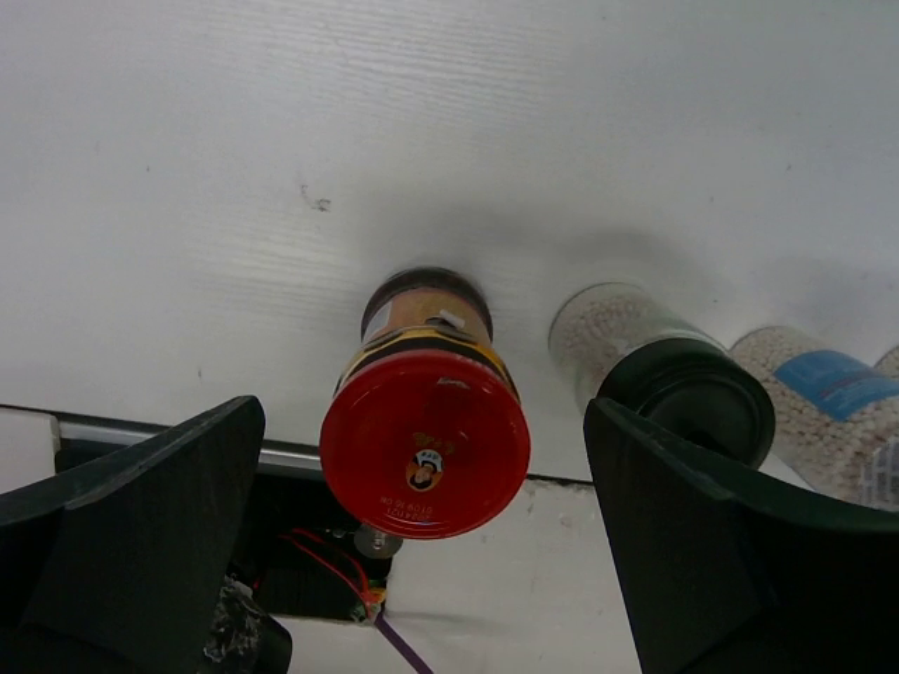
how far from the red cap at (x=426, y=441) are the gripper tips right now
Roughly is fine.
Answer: about 2 cm
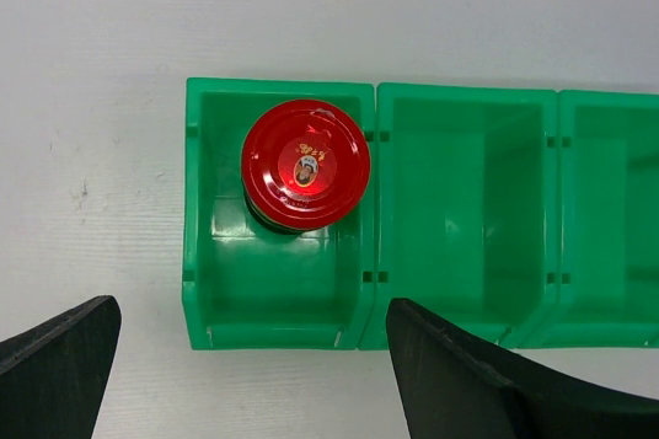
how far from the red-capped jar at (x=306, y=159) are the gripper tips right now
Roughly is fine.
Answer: about 11 cm
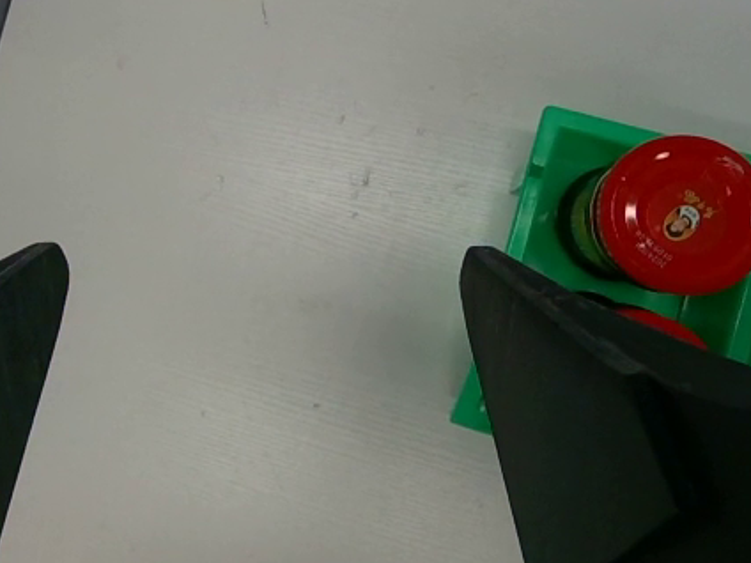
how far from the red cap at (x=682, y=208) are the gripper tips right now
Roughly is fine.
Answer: about 21 cm
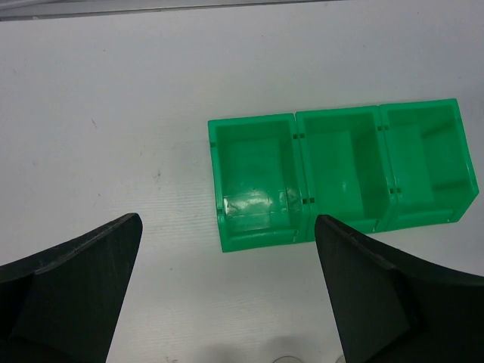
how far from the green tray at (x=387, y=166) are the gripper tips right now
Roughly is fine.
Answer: about 33 cm
